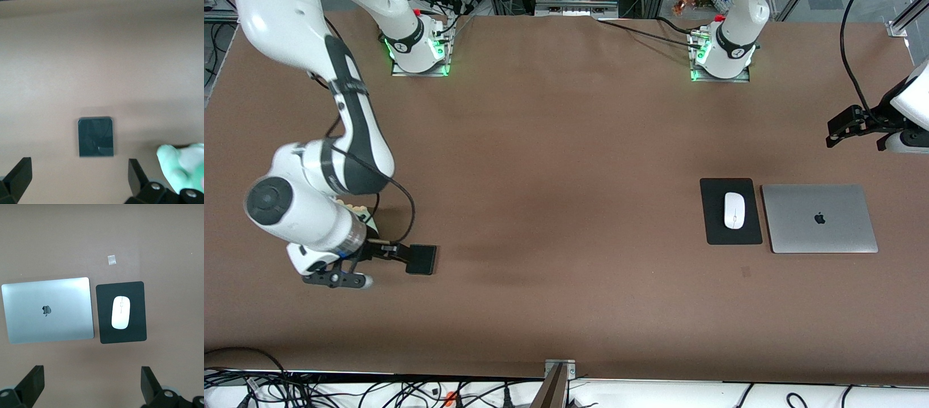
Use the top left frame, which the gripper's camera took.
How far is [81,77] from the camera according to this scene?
1.138 feet

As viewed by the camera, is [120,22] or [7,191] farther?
[120,22]

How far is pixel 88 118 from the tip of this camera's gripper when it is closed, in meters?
0.189

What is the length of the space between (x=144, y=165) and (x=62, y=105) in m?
0.219

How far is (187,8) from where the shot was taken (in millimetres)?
343

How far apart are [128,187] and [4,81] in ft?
1.169

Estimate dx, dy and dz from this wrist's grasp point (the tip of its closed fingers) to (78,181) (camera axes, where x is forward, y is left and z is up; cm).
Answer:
(19.6, 3.2, -11.6)

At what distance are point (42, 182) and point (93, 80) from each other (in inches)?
9.92

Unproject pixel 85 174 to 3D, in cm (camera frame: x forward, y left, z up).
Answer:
(35.8, 3.6, -16.0)

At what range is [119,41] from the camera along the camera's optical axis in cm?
34.4

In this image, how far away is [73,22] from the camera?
34.1 cm

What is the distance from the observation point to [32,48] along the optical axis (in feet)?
1.125

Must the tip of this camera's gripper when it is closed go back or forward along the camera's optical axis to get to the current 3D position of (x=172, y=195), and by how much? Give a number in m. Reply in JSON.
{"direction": "back", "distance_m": 0.058}

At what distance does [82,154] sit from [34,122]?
0.127m

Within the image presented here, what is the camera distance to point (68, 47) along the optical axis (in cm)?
34.4

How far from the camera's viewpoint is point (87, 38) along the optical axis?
1.126ft

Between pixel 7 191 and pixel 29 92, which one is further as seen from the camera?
pixel 29 92

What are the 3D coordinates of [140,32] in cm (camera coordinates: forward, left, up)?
(34.4, -7.8, 14.3)

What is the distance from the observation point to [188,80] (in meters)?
0.350

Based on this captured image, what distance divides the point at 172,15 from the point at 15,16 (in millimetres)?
328

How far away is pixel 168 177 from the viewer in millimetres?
307

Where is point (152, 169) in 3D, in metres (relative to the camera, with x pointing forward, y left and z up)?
(0.359, -0.109, -0.145)

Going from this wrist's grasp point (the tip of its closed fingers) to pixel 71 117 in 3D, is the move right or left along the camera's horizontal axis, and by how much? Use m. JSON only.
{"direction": "left", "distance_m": 0.045}

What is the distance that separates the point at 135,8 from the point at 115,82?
15.8 cm
